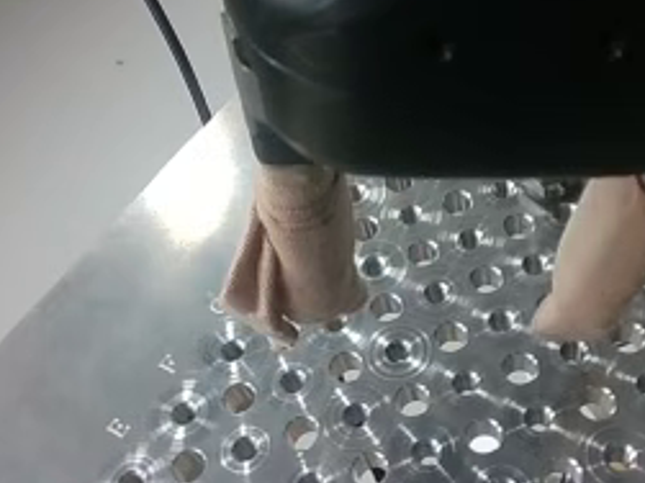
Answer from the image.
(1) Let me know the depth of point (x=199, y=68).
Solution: About 133.1 cm from the camera.
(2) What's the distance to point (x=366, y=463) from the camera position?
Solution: 18.4 cm.
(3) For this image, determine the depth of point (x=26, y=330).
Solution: I'd say 23.0 cm.
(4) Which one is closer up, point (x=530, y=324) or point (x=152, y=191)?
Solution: point (x=530, y=324)
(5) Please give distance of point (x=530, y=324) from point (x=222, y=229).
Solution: About 9.6 cm apart.
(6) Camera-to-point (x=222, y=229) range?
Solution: 23.7 cm, roughly.
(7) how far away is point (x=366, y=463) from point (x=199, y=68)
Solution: Estimated: 121.4 cm.
